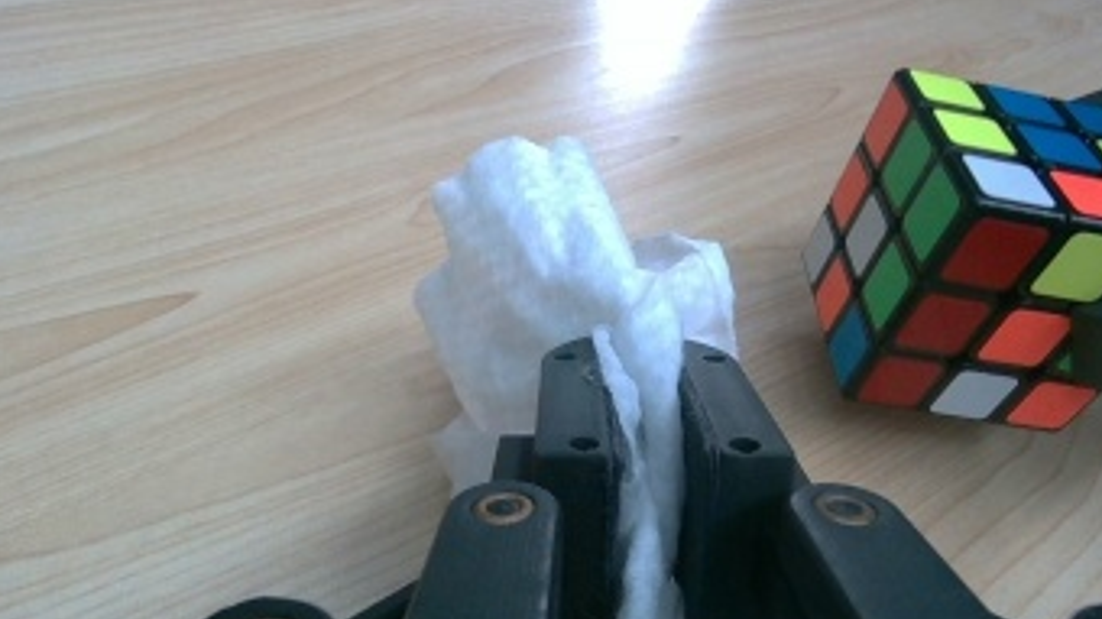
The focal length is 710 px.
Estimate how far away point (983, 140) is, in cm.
14.0
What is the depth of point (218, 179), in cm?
21.1
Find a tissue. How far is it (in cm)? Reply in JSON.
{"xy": [562, 264], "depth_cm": 10.9}
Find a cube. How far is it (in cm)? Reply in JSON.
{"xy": [999, 244], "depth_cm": 12.9}
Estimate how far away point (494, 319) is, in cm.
12.1
